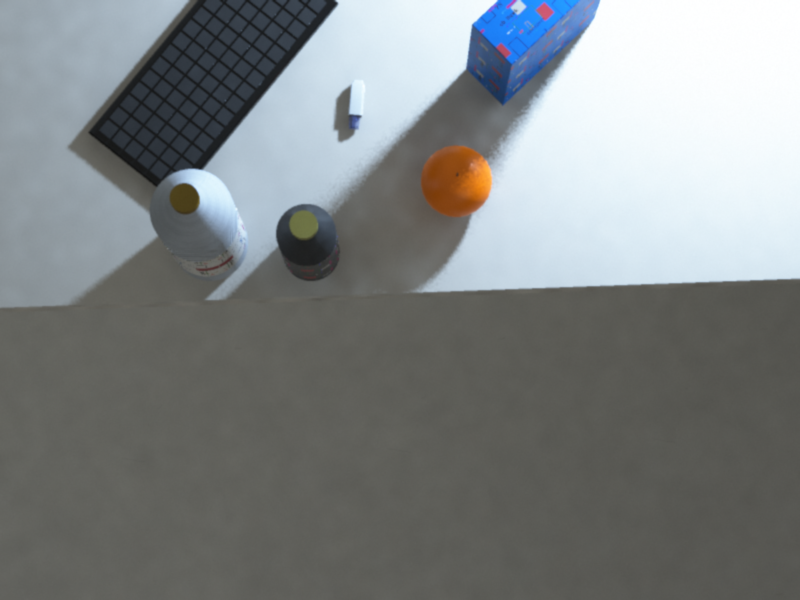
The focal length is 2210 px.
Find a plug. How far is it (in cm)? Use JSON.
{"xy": [356, 103], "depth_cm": 256.2}
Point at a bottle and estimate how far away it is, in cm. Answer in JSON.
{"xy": [199, 224], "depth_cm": 228.6}
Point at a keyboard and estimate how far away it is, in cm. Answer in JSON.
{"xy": [205, 82], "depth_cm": 256.2}
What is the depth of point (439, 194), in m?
2.496
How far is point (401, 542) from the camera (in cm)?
330.5
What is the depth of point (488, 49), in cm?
240.4
